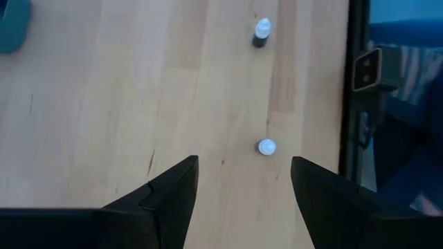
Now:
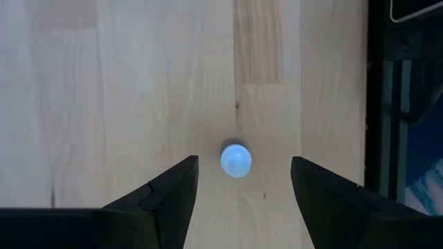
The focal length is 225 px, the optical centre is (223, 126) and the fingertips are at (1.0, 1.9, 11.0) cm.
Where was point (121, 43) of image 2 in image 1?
[209, 80]
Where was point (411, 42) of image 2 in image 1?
[363, 102]
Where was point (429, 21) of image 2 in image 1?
[369, 93]
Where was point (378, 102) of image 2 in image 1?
[347, 133]
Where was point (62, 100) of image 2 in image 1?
[169, 107]
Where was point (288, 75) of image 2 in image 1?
[298, 109]
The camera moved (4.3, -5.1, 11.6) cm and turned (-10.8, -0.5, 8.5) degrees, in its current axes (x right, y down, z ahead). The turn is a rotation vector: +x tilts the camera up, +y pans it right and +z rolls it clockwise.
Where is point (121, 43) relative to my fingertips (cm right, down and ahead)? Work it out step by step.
Match in image 1: (209, 80)
Lens distortion: small
Corrected for the turn = (209, 80) rotated by (10.8, 0.5, -8.5) degrees = (200, 36)
Parallax in x = 200 - 121 = 79 px
Pixels from centre = 200 - 223 = -23 px
Depth = (focal length × move right - pixels from centre × move ahead) / parallax = (225 × 4.3 - (-23) × 11.6) / 79 = (967.5 - (-266.8)) / 79 = 1234.3 / 79 = 15.6 cm
Right of the camera = (x - centre x) × depth / focal length = (121 - 223) × 15.6 / 225 = -7.1 cm
Down from the camera = (y - centre y) × depth / focal length = (43 - 126) × 15.6 / 225 = -5.8 cm
From the fingertips = (right, down, depth) - fingertips = (-7.1, -5.8, 15.6) - (1.0, 1.9, 11.0) = (-8.1, -7.7, 4.6) cm
Would the fingertips close on that exact spot? no
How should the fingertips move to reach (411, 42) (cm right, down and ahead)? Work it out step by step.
Match in image 1: (363, 102)
Lens distortion: small
Corrected for the turn = (363, 102) rotated by (10.8, 0.5, -8.5) degrees = (364, 35)
Parallax in x = 364 - 411 = -47 px
Pixels from centre = 364 - 223 = 141 px
Depth = (focal length × move right - pixels from centre × move ahead) / parallax = (225 × 4.3 - 141 × 11.6) / (-47) = (967.5 - 1635.6) / (-47) = -668.1 / (-47) = 14.2 cm
Right of the camera ≈ 12.0 cm
Down from the camera ≈ -5.4 cm
From the fingertips = (right, down, depth) - fingertips = (12.0, -5.4, 14.2) - (1.0, 1.9, 11.0) = (11.0, -7.3, 3.2) cm
Would the fingertips close on that exact spot? no
